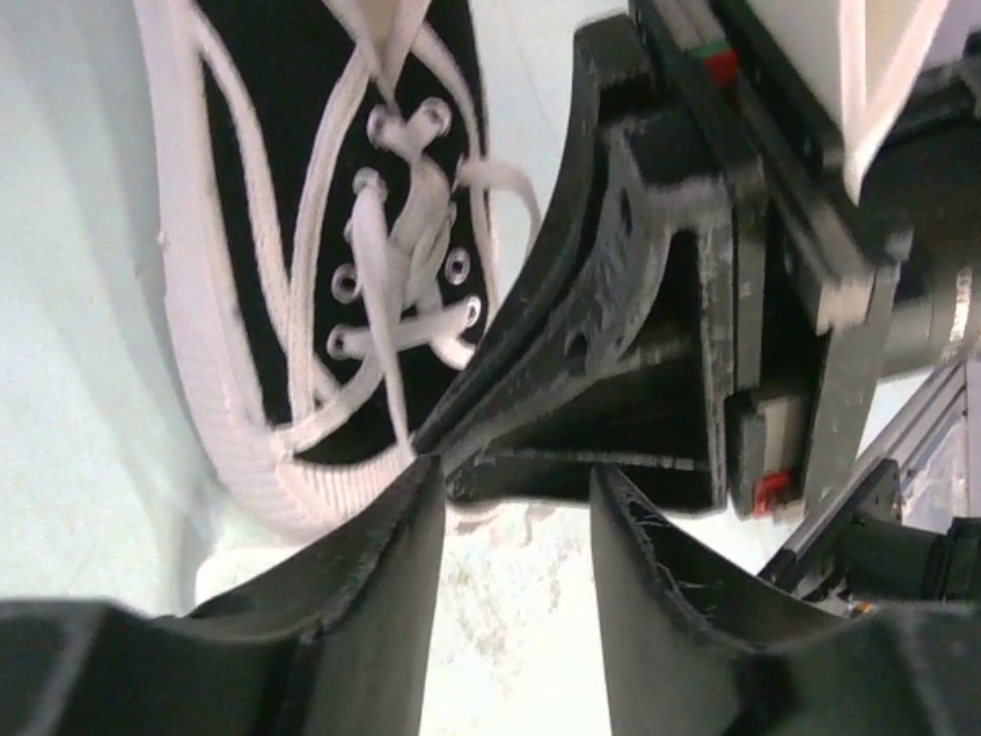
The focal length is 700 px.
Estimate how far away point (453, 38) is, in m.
0.177
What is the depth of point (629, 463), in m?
0.166
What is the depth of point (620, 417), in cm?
16.3
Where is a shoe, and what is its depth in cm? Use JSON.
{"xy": [329, 178], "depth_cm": 16.4}
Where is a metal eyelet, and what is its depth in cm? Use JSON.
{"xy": [344, 276], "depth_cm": 18.1}
